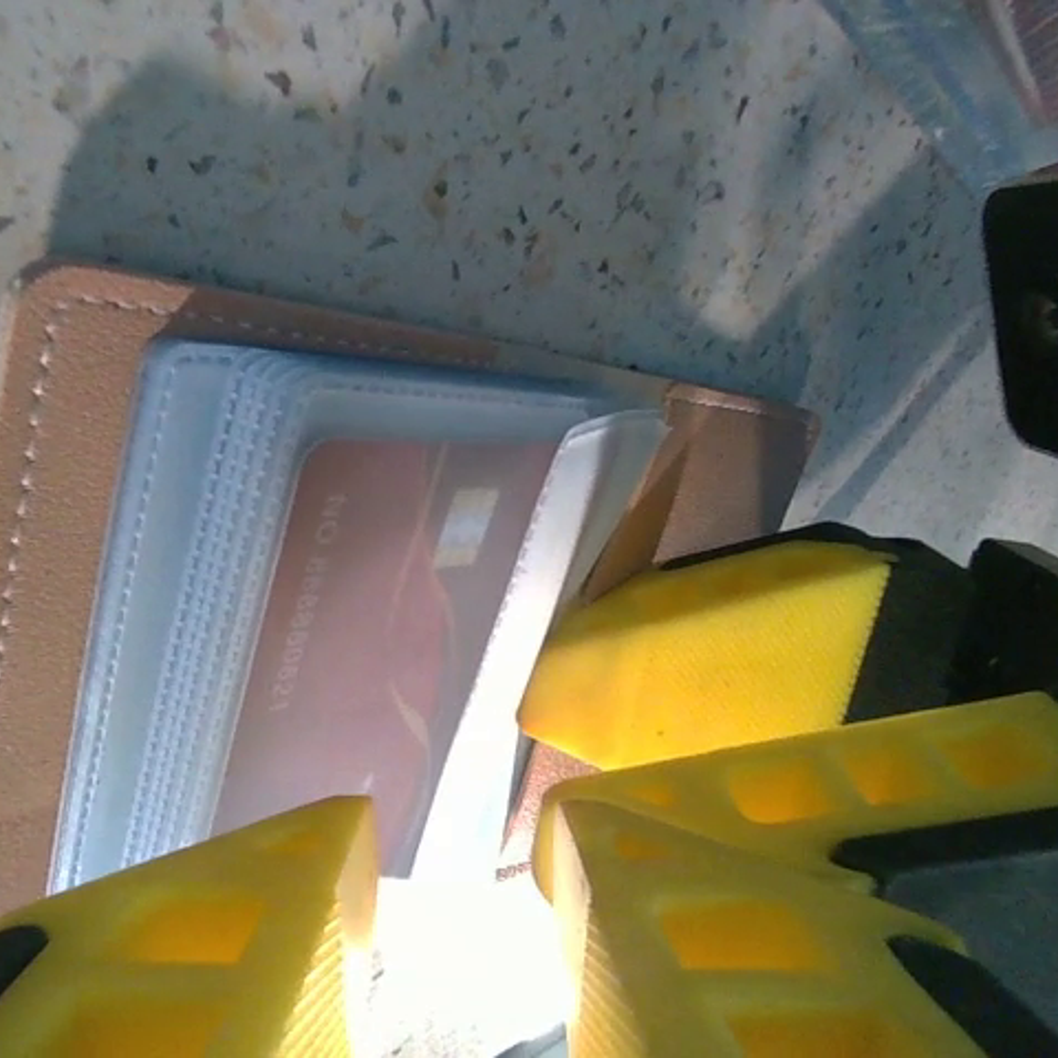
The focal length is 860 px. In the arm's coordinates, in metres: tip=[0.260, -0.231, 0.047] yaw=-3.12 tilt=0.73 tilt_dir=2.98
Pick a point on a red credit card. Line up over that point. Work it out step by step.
Red credit card: at (375, 640)
Spot straight below the gripper: (325, 705)
Gap right in the picture ≈ 0.008 m
Gap up in the picture ≈ 0.007 m
Picture right, in the arm's axes = (cos(yaw), sin(yaw)) = (cos(-3.12), sin(-3.12)) = (-1.000, -0.022)
Picture up, in the arm's axes = (-sin(yaw), cos(yaw)) = (0.022, -1.000)
Move = gap right × picture right + gap up × picture up = 0.008 × (-1.000, -0.022) + 0.007 × (0.022, -1.000) = (-0.008, -0.007) m
New position = tip + move = (0.260, -0.231) + (-0.008, -0.007) = (0.252, -0.238) m
Length of the move = √((-0.008)² + (-0.007)²) = 0.011 m
Already lined up (within 0.02 m)? 0.011 < 0.02, so yes
